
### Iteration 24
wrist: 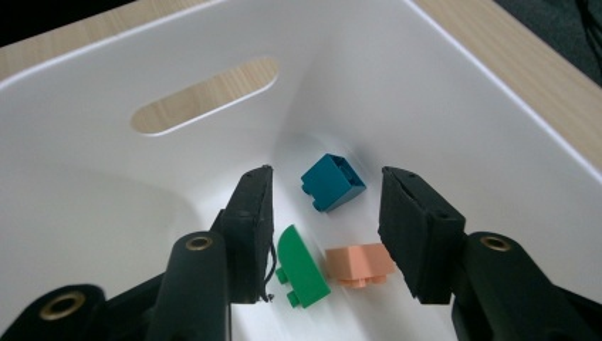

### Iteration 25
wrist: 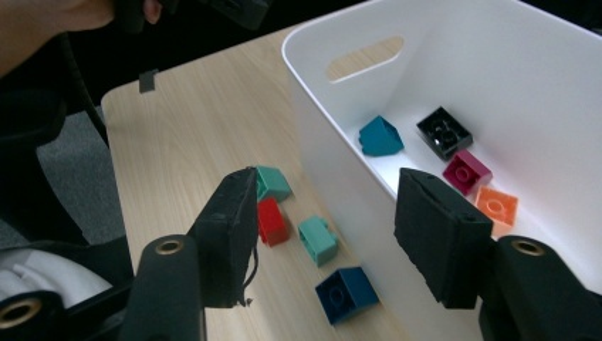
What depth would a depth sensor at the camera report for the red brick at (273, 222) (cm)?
26.4
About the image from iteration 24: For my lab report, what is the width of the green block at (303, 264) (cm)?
2.1
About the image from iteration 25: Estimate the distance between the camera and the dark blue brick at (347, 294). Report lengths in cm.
23.4
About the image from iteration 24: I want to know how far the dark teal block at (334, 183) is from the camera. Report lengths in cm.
21.8
